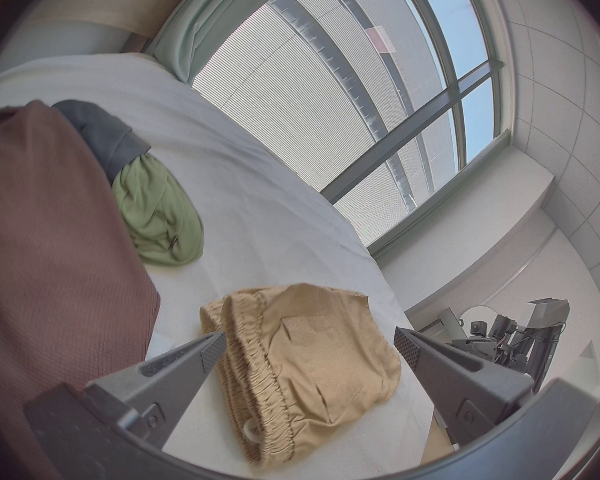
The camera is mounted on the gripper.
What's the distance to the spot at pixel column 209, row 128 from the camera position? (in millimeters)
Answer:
465 mm.
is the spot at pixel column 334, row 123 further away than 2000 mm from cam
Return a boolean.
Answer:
False
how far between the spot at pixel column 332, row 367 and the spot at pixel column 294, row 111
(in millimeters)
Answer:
1273 mm.
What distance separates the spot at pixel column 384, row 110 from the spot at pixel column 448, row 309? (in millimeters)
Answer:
2272 mm.
